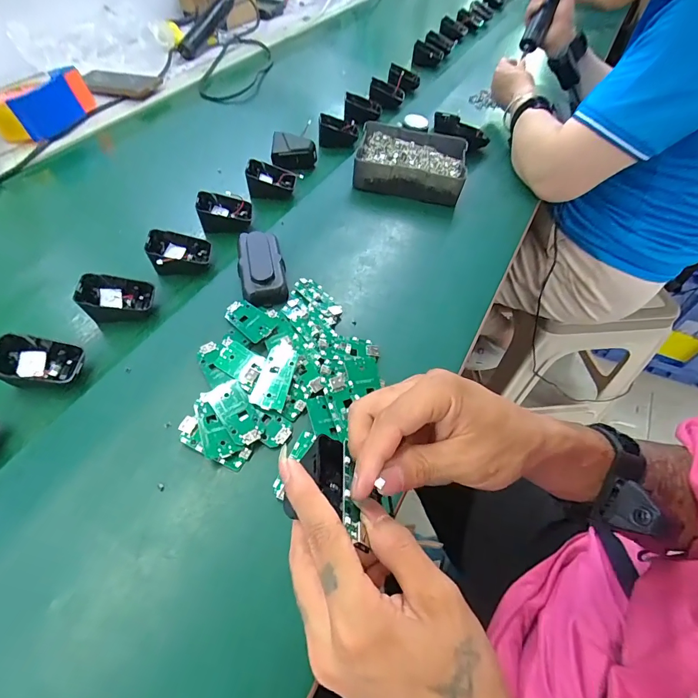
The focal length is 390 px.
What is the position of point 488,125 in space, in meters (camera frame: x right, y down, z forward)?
(0.264, -0.423, 0.731)

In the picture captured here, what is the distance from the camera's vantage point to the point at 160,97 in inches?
28.59

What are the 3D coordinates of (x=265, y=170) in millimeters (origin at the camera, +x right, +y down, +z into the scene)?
(-121, -258, 557)

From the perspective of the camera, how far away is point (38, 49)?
731 mm

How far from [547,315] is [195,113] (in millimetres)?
807

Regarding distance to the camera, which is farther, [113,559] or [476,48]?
[476,48]

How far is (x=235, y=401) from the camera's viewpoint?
1.155ft

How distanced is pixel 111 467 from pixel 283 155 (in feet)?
1.59

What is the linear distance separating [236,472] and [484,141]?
650 millimetres

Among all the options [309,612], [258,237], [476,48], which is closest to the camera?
[309,612]

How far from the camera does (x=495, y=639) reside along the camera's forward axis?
0.38m

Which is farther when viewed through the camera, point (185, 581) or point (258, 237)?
point (258, 237)

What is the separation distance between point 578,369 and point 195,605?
4.200 feet

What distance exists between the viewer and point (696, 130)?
49.5 centimetres

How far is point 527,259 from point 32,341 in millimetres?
736

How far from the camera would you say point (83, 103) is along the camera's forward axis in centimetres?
65.8

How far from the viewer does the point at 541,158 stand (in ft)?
2.02

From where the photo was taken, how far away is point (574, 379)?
1.25 m

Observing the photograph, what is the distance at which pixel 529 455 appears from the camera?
0.23 metres

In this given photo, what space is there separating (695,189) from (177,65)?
0.98m

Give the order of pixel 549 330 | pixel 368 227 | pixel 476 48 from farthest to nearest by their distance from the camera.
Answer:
pixel 476 48
pixel 549 330
pixel 368 227

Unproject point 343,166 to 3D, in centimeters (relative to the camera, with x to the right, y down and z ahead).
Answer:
(-0.9, -28.3, 60.0)

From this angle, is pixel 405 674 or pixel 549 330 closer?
pixel 405 674
